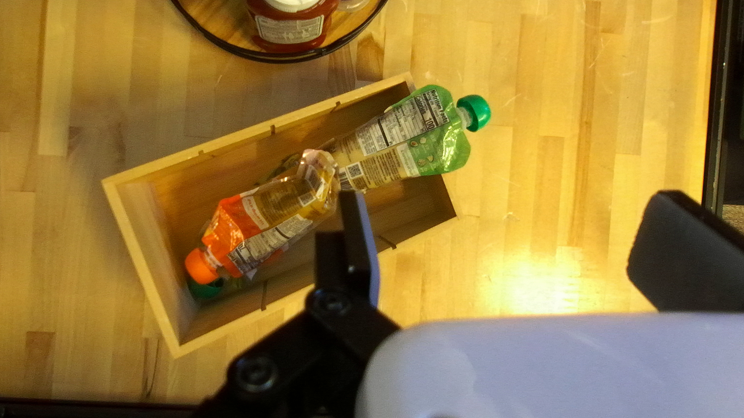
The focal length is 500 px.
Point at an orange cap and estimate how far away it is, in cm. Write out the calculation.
Pixel: (202, 272)
Endpoints: (189, 253), (209, 282)
Span in the image = √((209 - 189)² + (282 - 253)²) = 35 px
True span ≈ 3.1 cm
Distance from the camera = focal length × true span / span in the image = 500 × 3.1 / 35 = 44.3 cm
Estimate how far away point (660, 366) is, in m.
0.072
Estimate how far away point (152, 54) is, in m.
0.496
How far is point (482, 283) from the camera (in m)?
0.518
